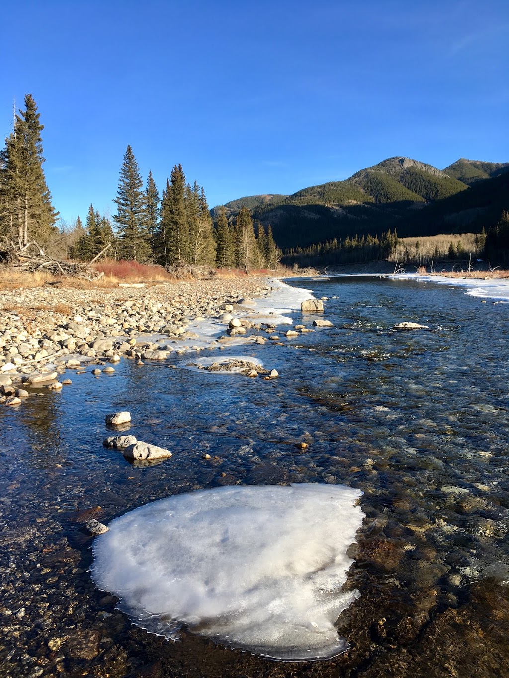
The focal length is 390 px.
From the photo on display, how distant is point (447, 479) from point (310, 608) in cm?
225

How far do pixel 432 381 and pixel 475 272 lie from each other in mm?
64692

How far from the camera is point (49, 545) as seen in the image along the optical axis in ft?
10.0

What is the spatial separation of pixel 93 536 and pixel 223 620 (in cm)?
143

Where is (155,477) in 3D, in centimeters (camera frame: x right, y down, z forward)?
(-105, 148, 411)

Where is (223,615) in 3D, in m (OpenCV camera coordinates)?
(-0.19, 1.68, 2.34)

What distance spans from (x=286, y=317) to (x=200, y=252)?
36.5m

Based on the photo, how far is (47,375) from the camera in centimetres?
740

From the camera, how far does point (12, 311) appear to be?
42.0 ft

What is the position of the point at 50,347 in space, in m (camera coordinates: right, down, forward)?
(-5.04, 0.22, 9.52)

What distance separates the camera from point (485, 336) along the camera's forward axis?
11.6m

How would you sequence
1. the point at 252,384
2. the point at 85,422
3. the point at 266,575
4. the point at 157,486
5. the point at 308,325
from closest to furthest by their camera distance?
the point at 266,575 < the point at 157,486 < the point at 85,422 < the point at 252,384 < the point at 308,325

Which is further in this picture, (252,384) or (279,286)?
(279,286)

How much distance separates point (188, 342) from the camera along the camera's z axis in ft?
36.0

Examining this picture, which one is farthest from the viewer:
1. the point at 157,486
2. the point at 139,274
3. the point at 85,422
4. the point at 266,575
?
the point at 139,274

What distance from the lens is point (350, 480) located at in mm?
4000

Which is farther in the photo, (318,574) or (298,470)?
(298,470)

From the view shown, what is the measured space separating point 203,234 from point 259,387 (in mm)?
47558

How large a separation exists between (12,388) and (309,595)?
20.8ft

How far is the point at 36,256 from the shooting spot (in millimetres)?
23234

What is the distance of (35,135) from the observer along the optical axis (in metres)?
33.1

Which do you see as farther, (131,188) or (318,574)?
(131,188)

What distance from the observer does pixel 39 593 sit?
2576 mm
